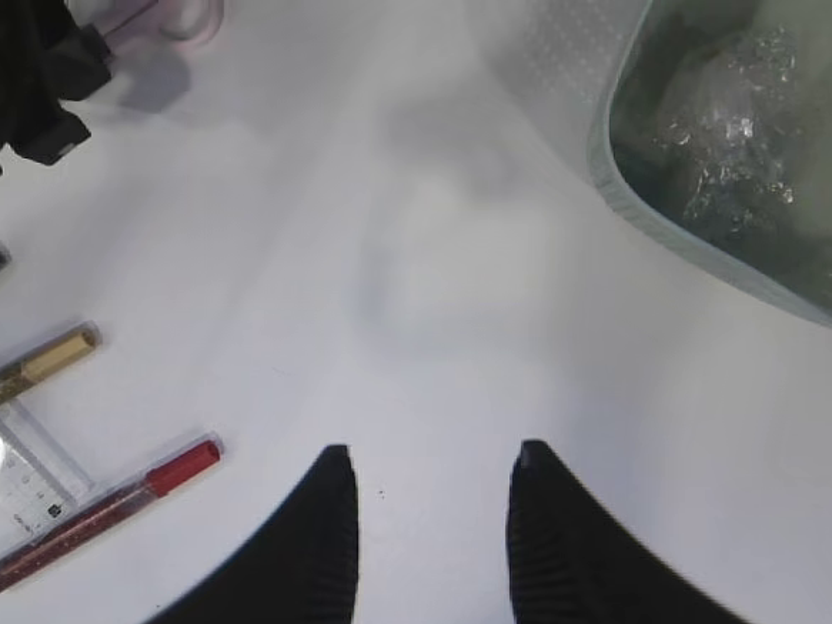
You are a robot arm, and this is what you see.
> Gripper-to-plastic sheet located at (725, 107) alignment offset, please. In centimeters, please. A rough figure will do.
Shift 13 cm right and 3 cm up.
> How much further along its pointing direction must the tool tip go to reach the level of the plastic sheet located at (725, 107)? In centimeters, please. A rough figure will do.
The plastic sheet located at (725, 107): 20 cm.
> What is the distance that the fingertips are from the gold pen located at (40, 364)? In centimeters, please. A rough figure will do.
Close to 28 cm.
